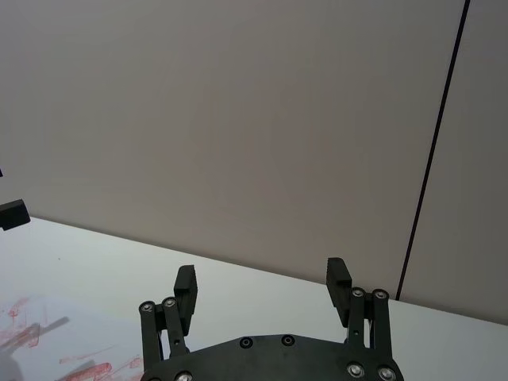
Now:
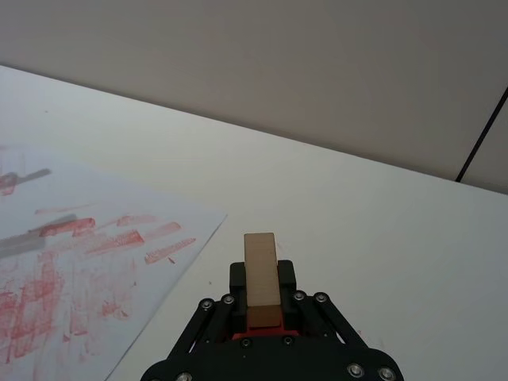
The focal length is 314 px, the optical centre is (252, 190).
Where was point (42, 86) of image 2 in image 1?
[54, 234]
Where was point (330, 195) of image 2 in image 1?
[300, 322]
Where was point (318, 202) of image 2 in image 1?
[291, 328]
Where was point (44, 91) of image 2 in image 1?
[56, 239]
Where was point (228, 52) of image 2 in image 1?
[213, 210]
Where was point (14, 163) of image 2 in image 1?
[36, 313]
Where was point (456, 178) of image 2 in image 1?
[395, 297]
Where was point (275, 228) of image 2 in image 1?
hidden
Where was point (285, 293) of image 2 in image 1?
on the gripper
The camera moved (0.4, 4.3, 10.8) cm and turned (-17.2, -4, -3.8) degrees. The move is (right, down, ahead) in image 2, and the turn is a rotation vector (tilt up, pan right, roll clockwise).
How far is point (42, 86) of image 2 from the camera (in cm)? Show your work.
In image 1: (54, 234)
Lens distortion: small
Without the rotation = (54, 234) rotated by (17.2, 4, 3.8) degrees = (83, 127)
Parallax in x = 83 - 42 = 41 px
Pixels from centre = 83 - 252 = -169 px
Depth = (focal length × move right - pixels from centre × move ahead) / parallax = (314 × 0.4 - (-169) × 10.8) / 41 = (125.6 - (-1825.2)) / 41 = 1950.8 / 41 = 47.6 cm
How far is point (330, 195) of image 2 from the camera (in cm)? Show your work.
In image 1: (300, 322)
Lens distortion: small
Without the rotation = (300, 322) rotated by (17.2, 4, 3.8) degrees = (313, 225)
Parallax in y = 225 - 195 = 30 px
Pixels from centre = 225 - 190 = 35 px
Depth = (focal length × move down - pixels from centre × move ahead) / parallax = (314 × 4.3 - 35 × 10.8) / 30 = (1350.2 - 378) / 30 = 972.2 / 30 = 32.4 cm
